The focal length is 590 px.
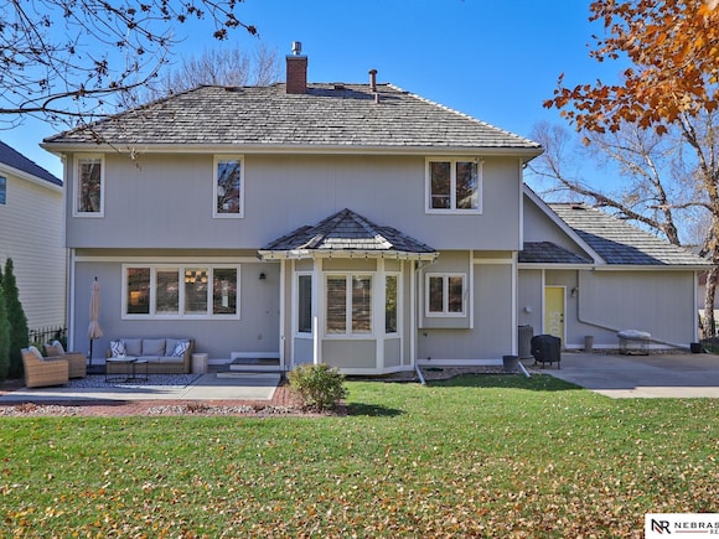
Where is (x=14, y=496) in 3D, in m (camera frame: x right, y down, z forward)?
(-3.37, 2.22, 5.69)

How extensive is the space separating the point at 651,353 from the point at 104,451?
56.6 ft

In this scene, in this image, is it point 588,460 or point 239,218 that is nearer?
point 588,460

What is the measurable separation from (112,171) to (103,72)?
34.7 ft

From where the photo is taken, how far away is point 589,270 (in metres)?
19.4

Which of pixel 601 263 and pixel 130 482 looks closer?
pixel 130 482

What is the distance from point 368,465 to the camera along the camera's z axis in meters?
6.80

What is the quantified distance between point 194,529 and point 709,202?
27884 millimetres

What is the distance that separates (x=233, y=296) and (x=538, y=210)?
407 inches

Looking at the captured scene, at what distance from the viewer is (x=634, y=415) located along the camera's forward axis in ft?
31.4

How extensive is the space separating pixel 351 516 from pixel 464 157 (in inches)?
456

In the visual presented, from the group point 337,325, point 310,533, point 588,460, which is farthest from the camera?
point 337,325

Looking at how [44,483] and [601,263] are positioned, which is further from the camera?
[601,263]

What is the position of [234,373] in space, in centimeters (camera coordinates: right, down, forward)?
(-298, 249, 1405)

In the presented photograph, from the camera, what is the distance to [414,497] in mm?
5819

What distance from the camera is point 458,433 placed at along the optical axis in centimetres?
832

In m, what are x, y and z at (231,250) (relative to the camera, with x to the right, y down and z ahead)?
(-3.38, -0.49, 15.46)

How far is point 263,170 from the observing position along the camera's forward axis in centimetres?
1519

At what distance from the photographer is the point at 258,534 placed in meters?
4.98

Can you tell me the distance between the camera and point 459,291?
622 inches

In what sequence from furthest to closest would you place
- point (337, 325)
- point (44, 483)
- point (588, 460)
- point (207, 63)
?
point (207, 63) > point (337, 325) > point (588, 460) > point (44, 483)

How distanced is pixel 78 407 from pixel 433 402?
6130 mm

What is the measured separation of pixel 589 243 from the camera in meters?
20.3
